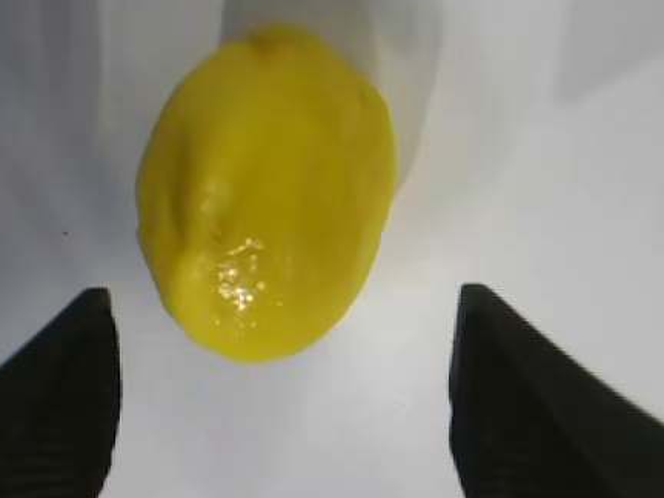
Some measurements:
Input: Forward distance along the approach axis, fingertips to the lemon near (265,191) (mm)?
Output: 25 mm
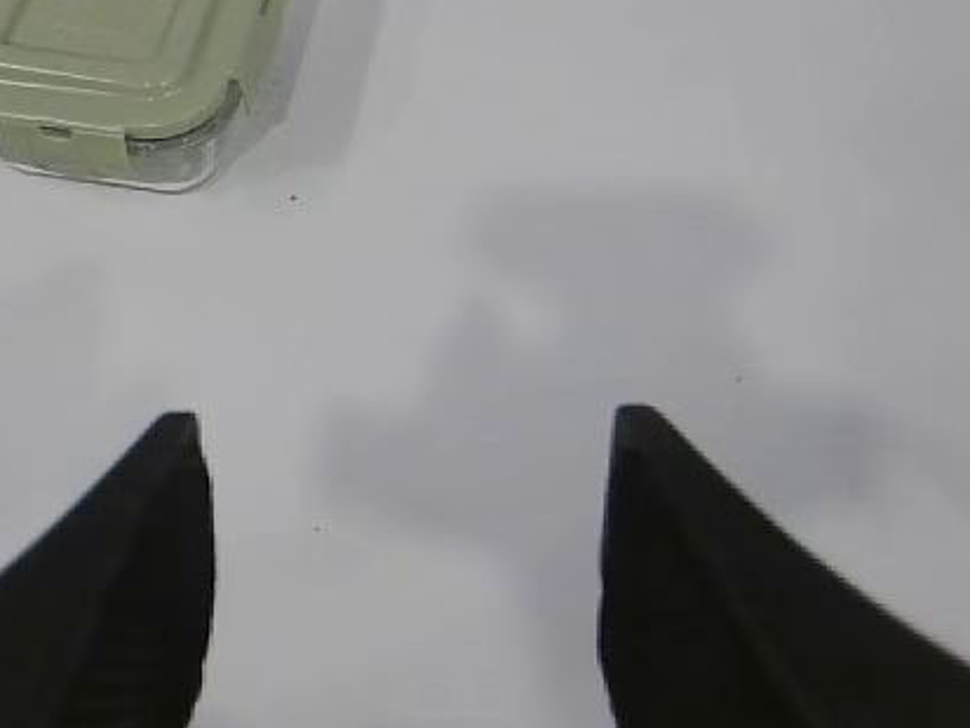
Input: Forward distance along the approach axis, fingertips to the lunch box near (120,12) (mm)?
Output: 301 mm
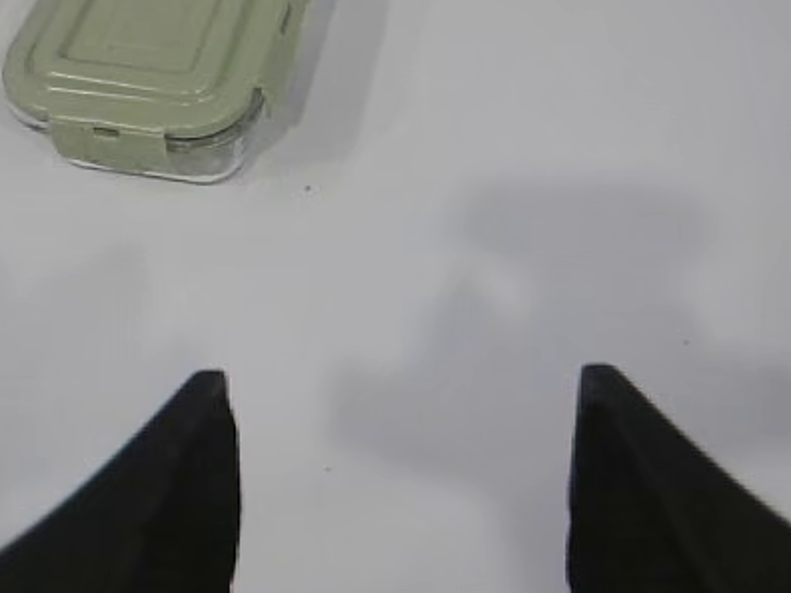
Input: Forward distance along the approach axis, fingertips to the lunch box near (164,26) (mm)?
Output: 302 mm
